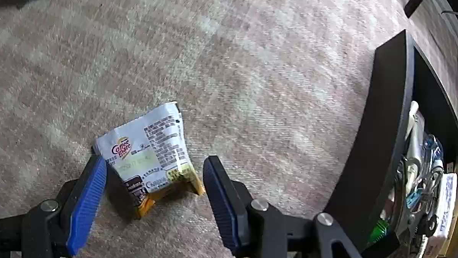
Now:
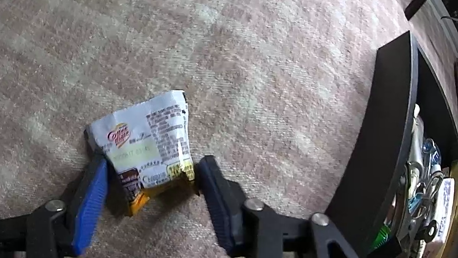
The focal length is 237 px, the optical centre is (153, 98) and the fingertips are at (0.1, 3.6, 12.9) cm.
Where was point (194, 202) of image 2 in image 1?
[200, 198]
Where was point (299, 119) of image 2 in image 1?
[297, 120]
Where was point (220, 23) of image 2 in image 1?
[220, 33]
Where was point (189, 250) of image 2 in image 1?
[195, 242]
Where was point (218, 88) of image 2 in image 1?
[219, 93]
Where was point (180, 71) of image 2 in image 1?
[184, 79]
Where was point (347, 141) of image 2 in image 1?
[345, 139]
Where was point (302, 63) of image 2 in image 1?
[299, 67]
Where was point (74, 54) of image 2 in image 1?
[88, 66]
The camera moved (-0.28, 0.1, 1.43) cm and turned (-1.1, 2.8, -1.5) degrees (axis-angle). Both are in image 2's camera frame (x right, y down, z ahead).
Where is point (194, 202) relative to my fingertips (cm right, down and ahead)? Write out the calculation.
Match in image 1: (200, 198)
Lens distortion: too large to triangulate
Depth ~ 12.0 cm
Right of the camera ~ 2.3 cm
Down from the camera ~ 5.7 cm
Offset = (right, down, depth) - fingertips = (2.3, 5.7, 12.0) - (0.1, 3.6, 12.9) = (2.2, 2.1, -0.9) cm
Between the fingers? maybe
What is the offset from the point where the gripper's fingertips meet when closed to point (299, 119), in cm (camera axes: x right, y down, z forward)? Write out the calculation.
Match in image 1: (297, 120)
Lens distortion: noticeable, but triangulation still works here
Without the rotation = (297, 120) rotated by (1.1, -2.8, 1.5) degrees = (281, 118)
Shift in x = 281 - 299 = -18 px
Pixels from centre = 281 - 153 = 128 px
Depth = (focal length * move right - pixels from centre * move ahead) / shift = (237 * (-0.28) - 128 * 1.43) / (-18) = (-66.36 - 183.04) / (-18) = -249.4 / (-18) = 13.9 cm
Right of the camera ~ 10.0 cm
Down from the camera ~ 1.4 cm
Offset = (right, down, depth) - fingertips = (10.0, 1.4, 13.9) - (0.1, 3.6, 12.9) = (9.9, -2.2, 1.0) cm
Between the fingers? no
